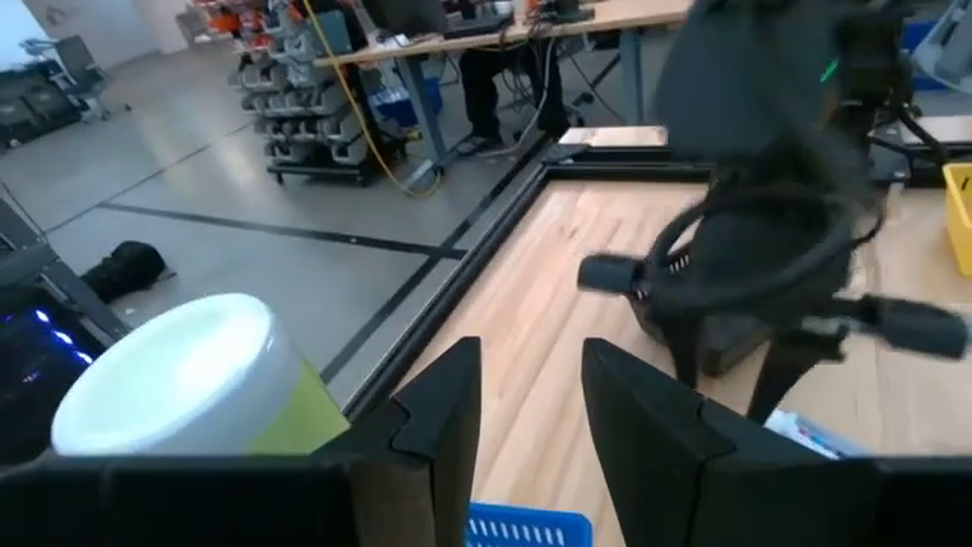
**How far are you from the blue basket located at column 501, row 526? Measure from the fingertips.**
0.237 meters.

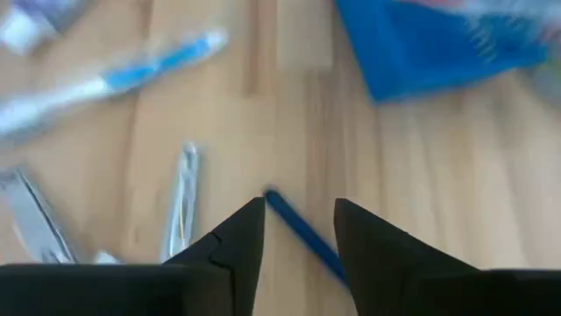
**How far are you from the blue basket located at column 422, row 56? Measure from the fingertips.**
0.165 meters.

